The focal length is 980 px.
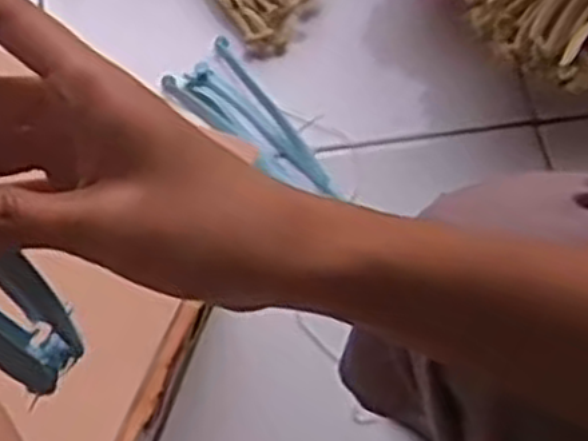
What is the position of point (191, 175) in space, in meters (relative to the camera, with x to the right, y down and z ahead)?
(-0.028, -0.012, 0.269)

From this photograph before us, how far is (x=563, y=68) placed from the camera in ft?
2.396

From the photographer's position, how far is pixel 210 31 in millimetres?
904

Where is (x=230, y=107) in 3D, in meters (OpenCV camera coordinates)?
(-0.053, -0.093, 0.803)

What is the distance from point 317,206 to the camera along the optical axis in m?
0.287

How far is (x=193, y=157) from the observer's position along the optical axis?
0.272 metres

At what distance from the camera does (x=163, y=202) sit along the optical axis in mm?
263

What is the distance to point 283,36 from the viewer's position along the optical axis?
2.720ft

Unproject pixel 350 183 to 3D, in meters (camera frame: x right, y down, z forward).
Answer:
(0.043, -0.030, 0.795)

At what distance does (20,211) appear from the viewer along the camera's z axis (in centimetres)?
26.5

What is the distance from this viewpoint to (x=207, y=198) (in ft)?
0.880

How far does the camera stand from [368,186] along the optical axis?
0.798 metres
